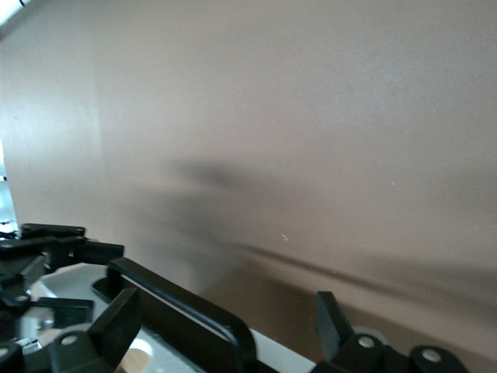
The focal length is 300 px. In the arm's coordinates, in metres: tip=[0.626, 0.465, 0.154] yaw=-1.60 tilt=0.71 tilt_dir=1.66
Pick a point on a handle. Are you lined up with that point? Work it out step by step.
Handle: pixel (179, 298)
Where the gripper would land, going straight down: (343, 227)
Gap right in the picture ~ -0.052 m
Gap up in the picture ~ -0.023 m
Picture right, in the arm's axes = (cos(yaw), sin(yaw)) = (cos(-1.60), sin(-1.60)) = (-0.029, -1.000)
Picture up, in the arm's axes = (-sin(yaw), cos(yaw)) = (1.000, -0.029)
Move = gap right * picture right + gap up * picture up = -0.052 * (-0.029, -1.000) + (-0.023) * (1.000, -0.029) = (-0.021, 0.053) m
Goal = tip + move = (0.626, 0.465) + (-0.021, 0.053) = (0.605, 0.518) m
Distance to move = sqrt((-0.021)**2 + 0.053**2) = 0.057 m
Lined up (within 0.02 m)? 0.057 >= 0.02, so no
